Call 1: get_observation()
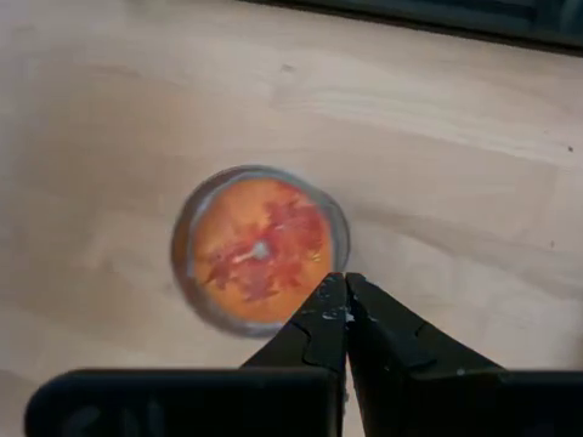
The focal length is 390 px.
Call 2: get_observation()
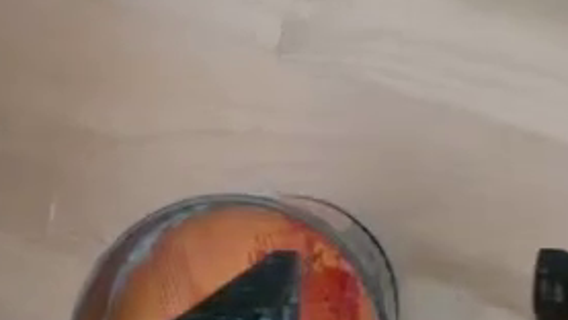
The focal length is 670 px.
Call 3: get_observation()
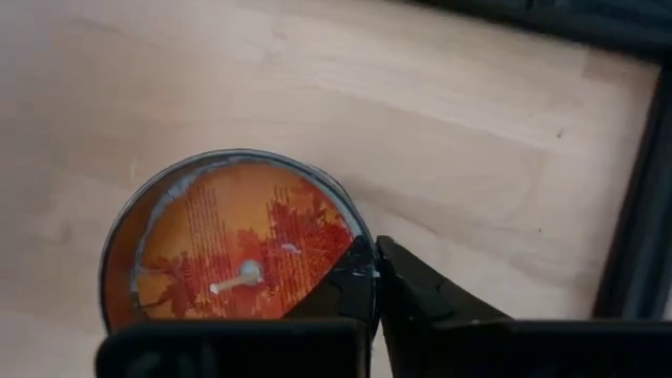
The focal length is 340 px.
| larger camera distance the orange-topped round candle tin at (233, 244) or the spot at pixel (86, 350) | The spot at pixel (86, 350) |
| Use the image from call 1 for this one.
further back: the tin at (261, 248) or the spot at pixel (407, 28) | The spot at pixel (407, 28) |
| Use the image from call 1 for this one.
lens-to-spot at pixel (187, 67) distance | 10.7 inches |
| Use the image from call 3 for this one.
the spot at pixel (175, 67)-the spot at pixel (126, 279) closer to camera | The spot at pixel (126, 279) |
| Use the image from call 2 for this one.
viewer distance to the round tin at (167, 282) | 6.9 inches |
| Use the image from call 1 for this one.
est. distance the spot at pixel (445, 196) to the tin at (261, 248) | 4.9 inches |
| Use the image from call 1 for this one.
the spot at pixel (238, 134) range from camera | 10.4 inches |
